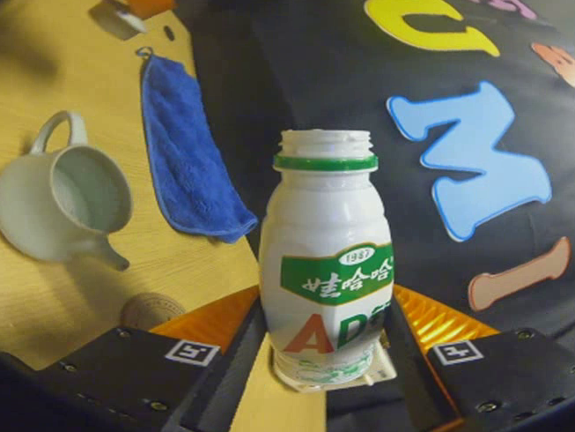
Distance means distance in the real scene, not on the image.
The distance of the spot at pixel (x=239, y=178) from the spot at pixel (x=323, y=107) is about 0.23 m.
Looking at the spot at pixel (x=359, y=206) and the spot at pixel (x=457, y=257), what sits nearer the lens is the spot at pixel (x=359, y=206).
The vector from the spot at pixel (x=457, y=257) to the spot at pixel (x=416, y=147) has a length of 0.27 m.
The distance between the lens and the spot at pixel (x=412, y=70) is 0.42 m.
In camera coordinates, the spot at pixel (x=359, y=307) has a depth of 0.10 m.
